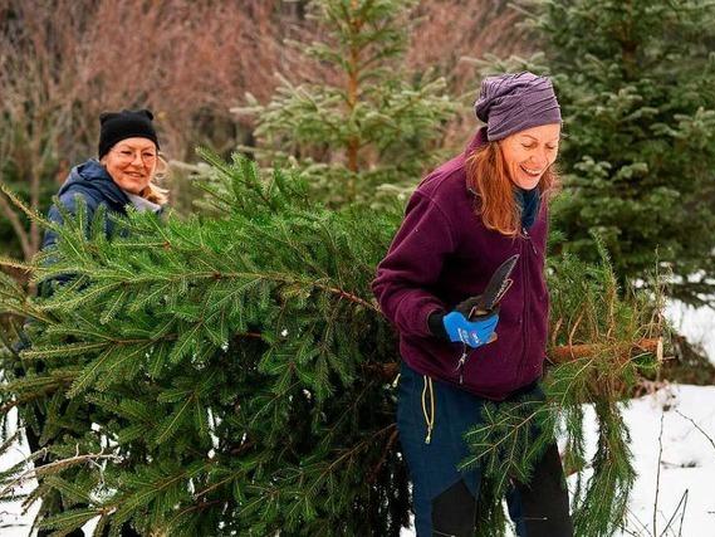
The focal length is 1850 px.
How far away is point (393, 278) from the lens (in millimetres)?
5224

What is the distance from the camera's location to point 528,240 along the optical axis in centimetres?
539

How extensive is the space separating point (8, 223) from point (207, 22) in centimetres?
495

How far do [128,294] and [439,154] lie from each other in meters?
9.37

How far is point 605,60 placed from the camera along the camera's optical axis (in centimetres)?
1351

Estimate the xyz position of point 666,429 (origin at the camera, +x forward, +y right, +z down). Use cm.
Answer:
(1141, 190, 99)

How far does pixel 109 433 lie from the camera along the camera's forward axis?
628 cm

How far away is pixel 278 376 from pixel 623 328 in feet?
3.59

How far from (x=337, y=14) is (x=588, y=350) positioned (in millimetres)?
8815

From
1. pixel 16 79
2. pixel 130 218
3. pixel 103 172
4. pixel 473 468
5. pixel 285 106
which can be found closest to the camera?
pixel 473 468

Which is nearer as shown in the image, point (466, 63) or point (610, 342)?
point (610, 342)

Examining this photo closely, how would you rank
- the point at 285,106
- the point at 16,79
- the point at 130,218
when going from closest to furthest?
the point at 130,218 → the point at 285,106 → the point at 16,79

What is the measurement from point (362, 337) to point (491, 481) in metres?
0.70

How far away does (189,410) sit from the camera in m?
5.85

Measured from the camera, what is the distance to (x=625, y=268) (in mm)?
13026

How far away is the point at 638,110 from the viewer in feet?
42.0

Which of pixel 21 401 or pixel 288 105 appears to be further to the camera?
pixel 288 105

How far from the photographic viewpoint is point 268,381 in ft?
19.6

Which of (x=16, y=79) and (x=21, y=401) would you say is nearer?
(x=21, y=401)

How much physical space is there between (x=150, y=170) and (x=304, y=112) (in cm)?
595

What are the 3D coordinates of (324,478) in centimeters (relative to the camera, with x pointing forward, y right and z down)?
(594, -10, 67)

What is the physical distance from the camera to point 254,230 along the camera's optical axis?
19.9 feet

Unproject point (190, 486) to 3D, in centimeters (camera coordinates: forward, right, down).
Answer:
(622, -56, 73)
